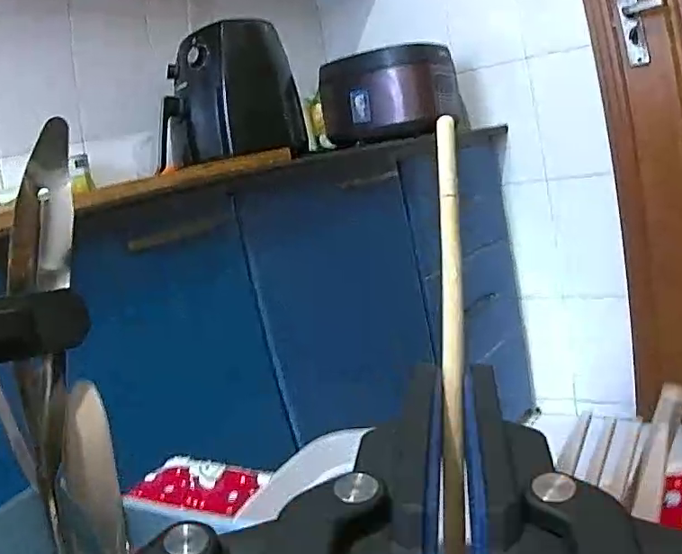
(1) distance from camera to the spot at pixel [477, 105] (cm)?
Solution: Roughly 129.7 centimeters from the viewpoint.
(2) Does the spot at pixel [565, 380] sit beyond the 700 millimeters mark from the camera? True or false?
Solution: True.
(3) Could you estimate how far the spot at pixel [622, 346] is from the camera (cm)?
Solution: Its depth is about 122.5 centimeters.
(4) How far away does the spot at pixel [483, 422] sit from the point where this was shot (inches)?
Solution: It's 3.6 inches away.
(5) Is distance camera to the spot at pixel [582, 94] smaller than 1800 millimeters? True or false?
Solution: True.
